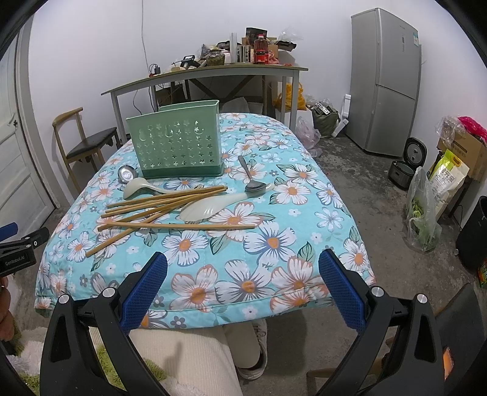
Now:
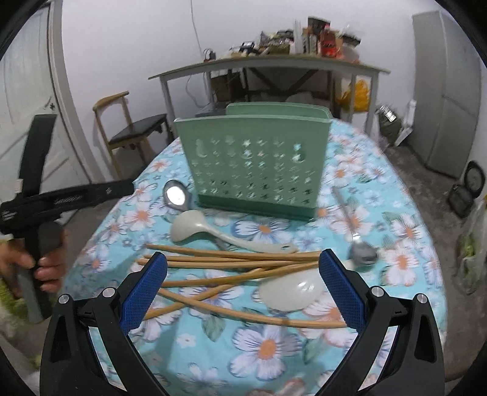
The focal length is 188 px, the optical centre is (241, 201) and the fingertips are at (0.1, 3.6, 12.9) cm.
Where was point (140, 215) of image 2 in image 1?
[102, 191]
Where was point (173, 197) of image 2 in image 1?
[125, 175]
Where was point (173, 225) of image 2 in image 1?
[125, 189]
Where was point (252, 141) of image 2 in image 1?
[171, 125]
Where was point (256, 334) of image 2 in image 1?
[177, 237]
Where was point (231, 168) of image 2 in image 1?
[161, 146]
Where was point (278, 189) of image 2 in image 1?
[192, 156]
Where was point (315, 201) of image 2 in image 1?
[218, 160]
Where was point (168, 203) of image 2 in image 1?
[122, 180]
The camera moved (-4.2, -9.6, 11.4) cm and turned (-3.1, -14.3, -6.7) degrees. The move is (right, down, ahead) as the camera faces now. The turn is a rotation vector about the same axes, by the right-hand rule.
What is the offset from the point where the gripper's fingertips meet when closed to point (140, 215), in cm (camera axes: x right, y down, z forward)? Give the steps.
Same point in image 1: (102, 191)
Lens distortion: too large to triangulate
Depth by eye ~ 27.9 cm
Right of the camera ~ -16.9 cm
Down from the camera ~ 2.3 cm
Offset = (right, down, depth) - fingertips = (-16.9, 2.3, 27.9) - (0.1, 3.6, 12.9) = (-17.0, -1.3, 15.0) cm
Between the fingers? no
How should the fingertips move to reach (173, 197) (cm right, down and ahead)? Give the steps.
Same point in image 1: (125, 175)
Lens distortion: too large to triangulate
Depth by eye ~ 29.6 cm
Right of the camera ~ -11.3 cm
Down from the camera ~ -0.7 cm
Offset = (right, down, depth) - fingertips = (-11.3, -0.7, 29.6) - (0.1, 3.6, 12.9) = (-11.4, -4.3, 16.7) cm
Between the fingers? no
